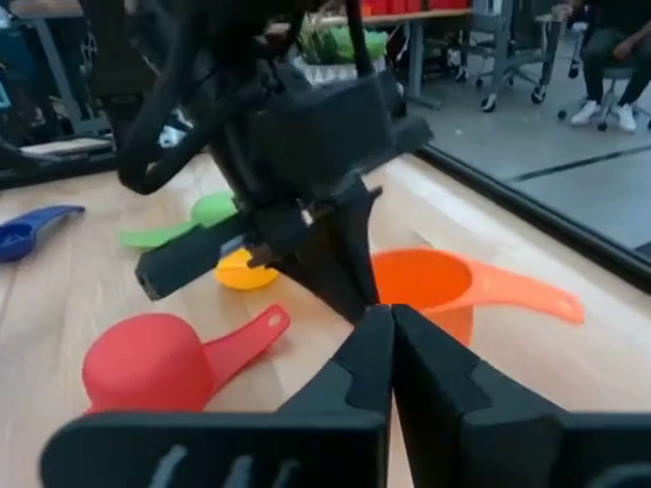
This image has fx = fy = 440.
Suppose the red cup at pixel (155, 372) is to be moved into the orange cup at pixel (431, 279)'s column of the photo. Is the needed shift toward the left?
no
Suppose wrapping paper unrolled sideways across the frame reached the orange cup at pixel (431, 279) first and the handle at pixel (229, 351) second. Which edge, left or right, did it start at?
right
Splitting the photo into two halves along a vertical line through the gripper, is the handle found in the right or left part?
left
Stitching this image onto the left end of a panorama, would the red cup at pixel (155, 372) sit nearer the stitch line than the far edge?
no
